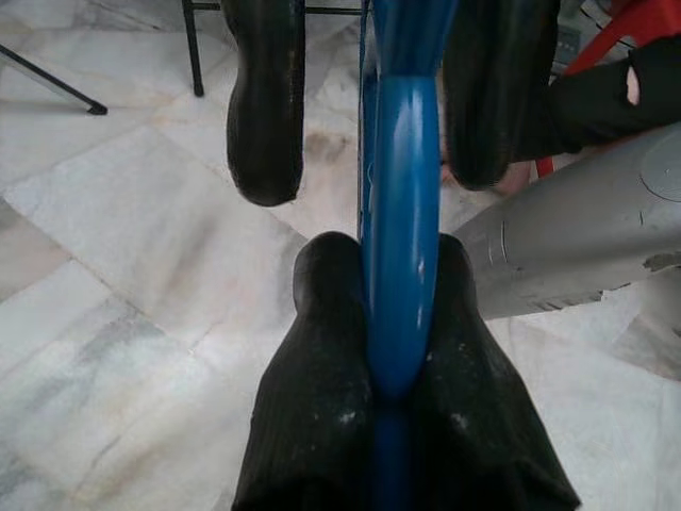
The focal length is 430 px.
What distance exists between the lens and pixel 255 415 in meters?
0.06

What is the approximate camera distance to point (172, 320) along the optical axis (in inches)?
31.46

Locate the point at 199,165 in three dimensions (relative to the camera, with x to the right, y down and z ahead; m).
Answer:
(-0.314, -0.203, 0.935)

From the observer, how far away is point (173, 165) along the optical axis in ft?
3.04

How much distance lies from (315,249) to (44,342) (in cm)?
86.1

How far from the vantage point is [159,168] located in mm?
918

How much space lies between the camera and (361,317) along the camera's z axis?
0.222ft

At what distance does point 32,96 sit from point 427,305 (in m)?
1.19

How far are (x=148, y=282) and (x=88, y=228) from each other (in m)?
0.17

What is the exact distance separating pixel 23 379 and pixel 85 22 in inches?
33.52

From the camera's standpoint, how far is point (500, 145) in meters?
0.08

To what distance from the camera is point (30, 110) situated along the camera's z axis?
93.3cm

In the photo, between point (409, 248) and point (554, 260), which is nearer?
point (409, 248)

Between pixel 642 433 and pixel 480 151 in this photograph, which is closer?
pixel 480 151

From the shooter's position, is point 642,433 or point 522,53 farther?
point 642,433

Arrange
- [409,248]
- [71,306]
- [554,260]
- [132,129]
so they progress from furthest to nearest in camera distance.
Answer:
1. [132,129]
2. [71,306]
3. [554,260]
4. [409,248]

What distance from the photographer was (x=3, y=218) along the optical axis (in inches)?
32.88

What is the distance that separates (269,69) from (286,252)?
0.81 meters

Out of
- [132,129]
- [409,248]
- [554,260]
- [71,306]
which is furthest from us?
[132,129]

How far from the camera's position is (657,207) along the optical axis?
0.23m

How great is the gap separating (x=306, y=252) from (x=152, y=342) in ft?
2.55

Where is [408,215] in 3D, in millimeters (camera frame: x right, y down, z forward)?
(9, -6, 62)

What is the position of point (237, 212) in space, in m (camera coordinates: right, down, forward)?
(-0.222, -0.097, 0.904)
